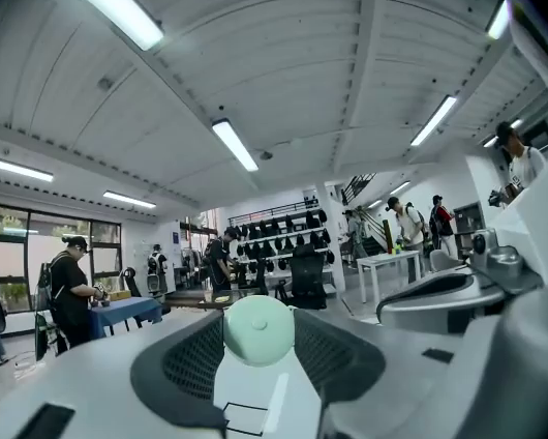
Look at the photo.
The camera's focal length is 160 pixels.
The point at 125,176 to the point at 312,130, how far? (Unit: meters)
about 3.406 meters
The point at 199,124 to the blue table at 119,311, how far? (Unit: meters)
about 2.196 meters
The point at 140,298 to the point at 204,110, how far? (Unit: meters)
about 2.469 meters
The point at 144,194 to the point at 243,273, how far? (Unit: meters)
about 2.901 meters
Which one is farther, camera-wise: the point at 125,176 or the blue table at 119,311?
the point at 125,176
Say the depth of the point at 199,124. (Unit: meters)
about 1.568 meters
